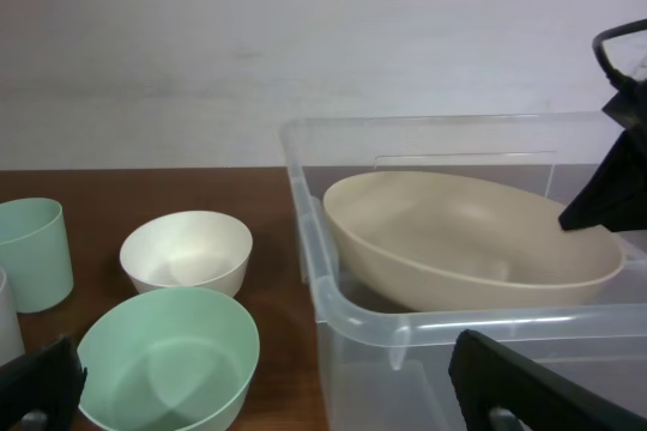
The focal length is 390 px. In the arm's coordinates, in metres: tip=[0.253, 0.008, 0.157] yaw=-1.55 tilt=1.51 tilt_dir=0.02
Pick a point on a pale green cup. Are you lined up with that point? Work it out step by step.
Pale green cup: pixel (10, 246)
Spot straight below the gripper: below the picture
Offset right in the picture ≈ -0.203 m
Offset up in the picture ≈ 0.182 m
Picture right, in the arm's axes = (cos(yaw), sin(yaw)) = (cos(-1.55), sin(-1.55)) = (0.021, -1.000)
Picture up, in the arm's axes = (-sin(yaw), cos(yaw)) = (1.000, 0.021)
Move = offset right × picture right + offset up × picture up = -0.203 × (0.021, -1.000) + 0.182 × (1.000, 0.021) = (0.178, 0.207) m
Goal = tip + move = (0.253, 0.008) + (0.178, 0.207) = (0.431, 0.215) m
Length of the move = √(0.178² + 0.207²) = 0.273 m
Lined up (within 0.02 m)? 0.273 ≥ 0.02, so no
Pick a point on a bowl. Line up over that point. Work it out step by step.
Bowl: pixel (188, 249)
Spot straight below the gripper: below the picture
Offset right in the picture ≈ -0.086 m
Offset up in the picture ≈ 0.268 m
Picture right, in the arm's axes = (cos(yaw), sin(yaw)) = (cos(-1.55), sin(-1.55)) = (0.021, -1.000)
Picture up, in the arm's axes = (-sin(yaw), cos(yaw)) = (1.000, 0.021)
Move = offset right × picture right + offset up × picture up = -0.086 × (0.021, -1.000) + 0.268 × (1.000, 0.021) = (0.266, 0.092) m
Goal = tip + move = (0.253, 0.008) + (0.266, 0.092) = (0.519, 0.100) m
Length of the move = √(0.266² + 0.092²) = 0.281 m
Lined up to begin with (within 0.02 m)? 0.281 ≥ 0.02, so no
